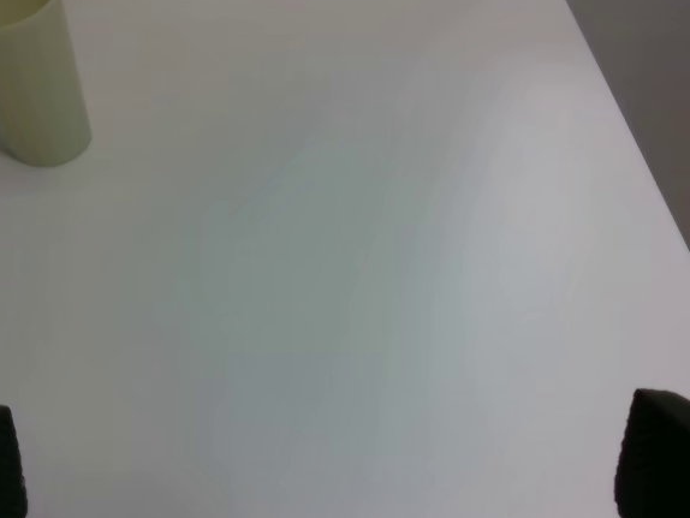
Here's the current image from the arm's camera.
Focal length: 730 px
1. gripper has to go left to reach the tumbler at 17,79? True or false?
True
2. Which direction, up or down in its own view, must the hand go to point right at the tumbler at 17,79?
Up
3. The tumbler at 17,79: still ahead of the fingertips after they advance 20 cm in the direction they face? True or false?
True
